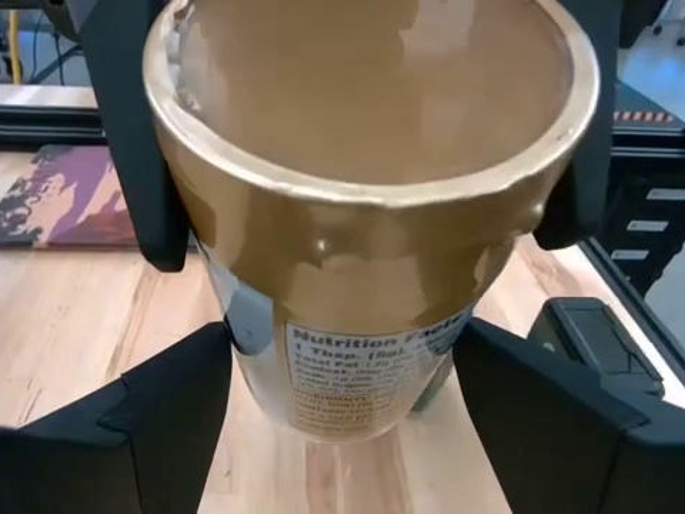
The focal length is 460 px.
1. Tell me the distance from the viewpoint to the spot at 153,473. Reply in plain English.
The spot at 153,473 is at a depth of 6.3 cm.
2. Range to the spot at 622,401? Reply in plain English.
Relative to the camera, the spot at 622,401 sits at a depth of 6.9 cm.
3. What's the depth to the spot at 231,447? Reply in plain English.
As far as I can tell, the spot at 231,447 is 24.0 cm from the camera.
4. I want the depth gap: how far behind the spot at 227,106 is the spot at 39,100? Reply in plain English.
The spot at 39,100 is more remote from the camera than the spot at 227,106 by 45.6 cm.
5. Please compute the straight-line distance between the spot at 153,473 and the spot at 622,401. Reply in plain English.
Measured in 3D, the distance from the spot at 153,473 to the spot at 622,401 is 6.8 cm.
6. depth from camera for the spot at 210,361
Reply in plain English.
The spot at 210,361 sits 8.7 cm from the camera.
